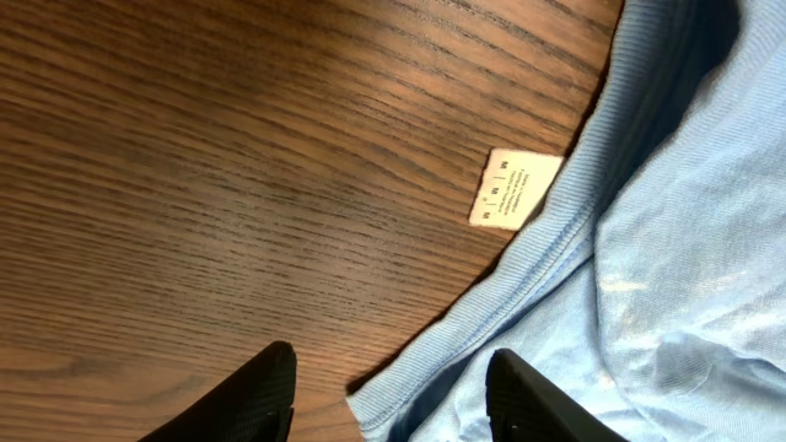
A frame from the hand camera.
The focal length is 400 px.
[request] How far the fingers are from the blue fabric at 631,295? Reply in plain English.
[reply] Roughly 109 millimetres.
